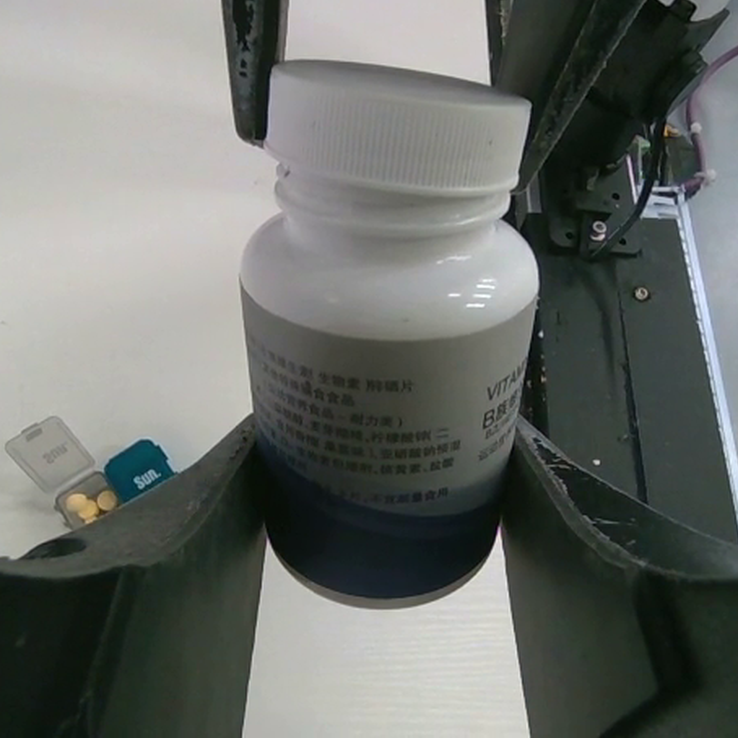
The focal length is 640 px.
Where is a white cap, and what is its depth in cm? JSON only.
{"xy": [400, 119], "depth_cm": 8.0}
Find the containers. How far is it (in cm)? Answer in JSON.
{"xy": [116, 478], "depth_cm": 33.2}
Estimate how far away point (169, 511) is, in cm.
9.2
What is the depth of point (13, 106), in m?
0.44
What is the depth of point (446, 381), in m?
0.09
